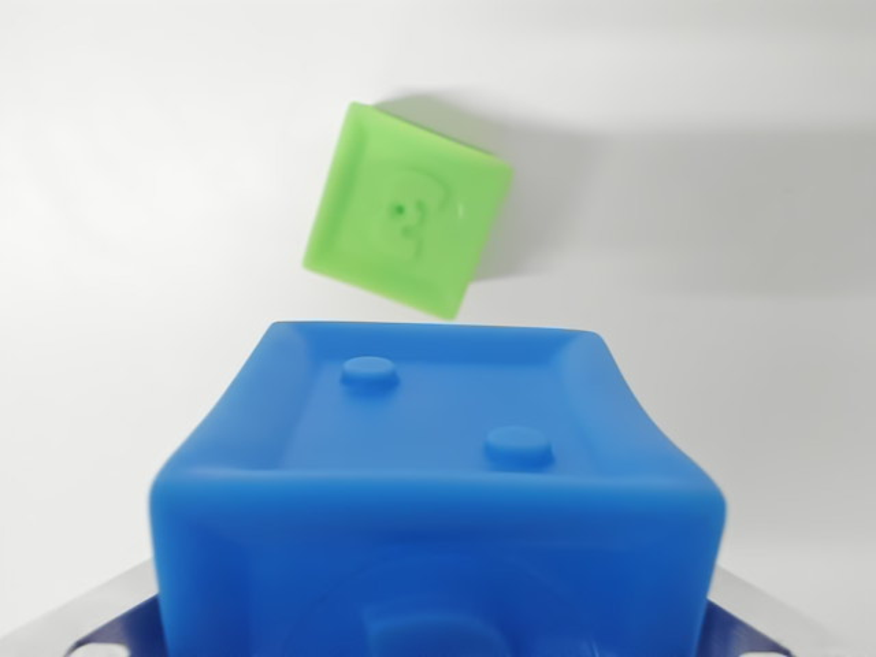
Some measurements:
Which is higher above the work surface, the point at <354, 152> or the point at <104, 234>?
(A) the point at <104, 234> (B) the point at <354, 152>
(B) the point at <354, 152>
